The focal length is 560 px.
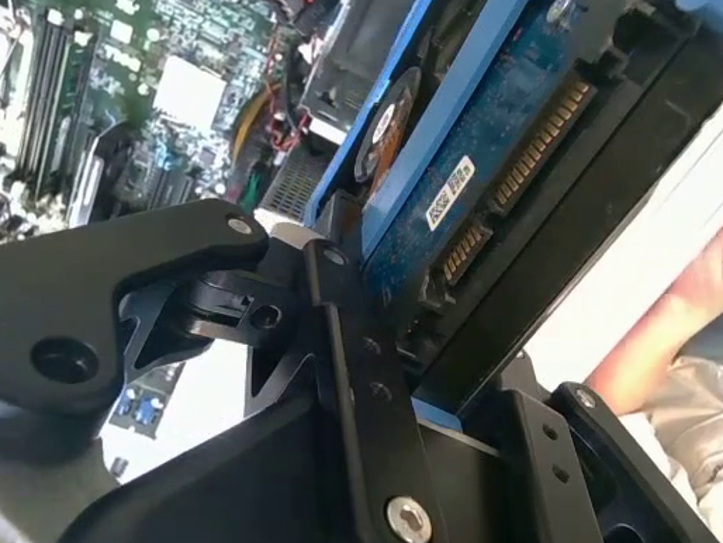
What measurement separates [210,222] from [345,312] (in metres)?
0.030

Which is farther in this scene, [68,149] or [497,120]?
[68,149]

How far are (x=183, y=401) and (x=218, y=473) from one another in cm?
35.0

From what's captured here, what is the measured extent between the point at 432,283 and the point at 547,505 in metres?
0.045

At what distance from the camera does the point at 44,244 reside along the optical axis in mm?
81

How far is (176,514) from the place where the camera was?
62 millimetres

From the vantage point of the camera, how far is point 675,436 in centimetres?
82.3

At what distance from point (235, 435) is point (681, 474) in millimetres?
858

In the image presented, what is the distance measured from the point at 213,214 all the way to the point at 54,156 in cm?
43.4

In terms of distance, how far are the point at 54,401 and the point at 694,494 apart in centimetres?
88.8

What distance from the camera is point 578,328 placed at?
0.555 meters

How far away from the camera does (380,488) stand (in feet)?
0.222

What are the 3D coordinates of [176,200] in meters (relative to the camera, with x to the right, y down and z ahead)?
(-0.158, -0.061, 0.479)

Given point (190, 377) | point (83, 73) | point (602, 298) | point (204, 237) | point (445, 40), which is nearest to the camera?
point (204, 237)

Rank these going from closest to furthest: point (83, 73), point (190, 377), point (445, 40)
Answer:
point (445, 40)
point (190, 377)
point (83, 73)

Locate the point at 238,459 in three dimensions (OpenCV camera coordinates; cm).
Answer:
(-1.6, 2.4, 7.1)

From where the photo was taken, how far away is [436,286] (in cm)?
10.8

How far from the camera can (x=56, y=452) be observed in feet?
0.215

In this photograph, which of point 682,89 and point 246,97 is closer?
point 682,89

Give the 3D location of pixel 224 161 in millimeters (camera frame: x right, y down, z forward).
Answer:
(-112, -90, 459)

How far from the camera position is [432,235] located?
0.112 meters

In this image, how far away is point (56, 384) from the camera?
6.4 centimetres

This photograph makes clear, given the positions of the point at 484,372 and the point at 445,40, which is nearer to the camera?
the point at 484,372
